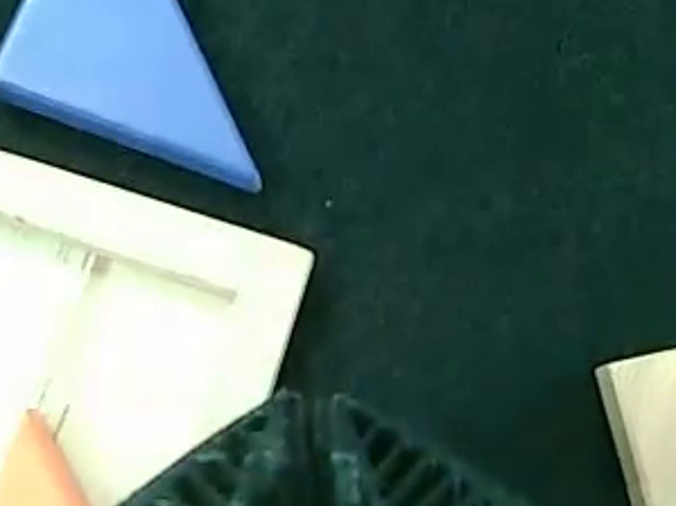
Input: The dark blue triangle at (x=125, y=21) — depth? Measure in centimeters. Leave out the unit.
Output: 17.5
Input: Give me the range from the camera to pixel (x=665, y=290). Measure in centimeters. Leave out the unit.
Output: 17.5
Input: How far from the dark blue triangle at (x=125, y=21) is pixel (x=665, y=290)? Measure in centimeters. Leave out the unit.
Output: 10.3
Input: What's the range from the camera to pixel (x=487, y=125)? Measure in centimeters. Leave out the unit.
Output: 18.2
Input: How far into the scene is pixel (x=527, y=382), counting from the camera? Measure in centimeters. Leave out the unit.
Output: 17.0
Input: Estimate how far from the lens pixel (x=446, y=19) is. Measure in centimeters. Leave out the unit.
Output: 18.6
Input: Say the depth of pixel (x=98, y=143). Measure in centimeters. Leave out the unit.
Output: 17.6
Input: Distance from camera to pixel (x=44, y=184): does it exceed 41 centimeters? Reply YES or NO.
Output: NO
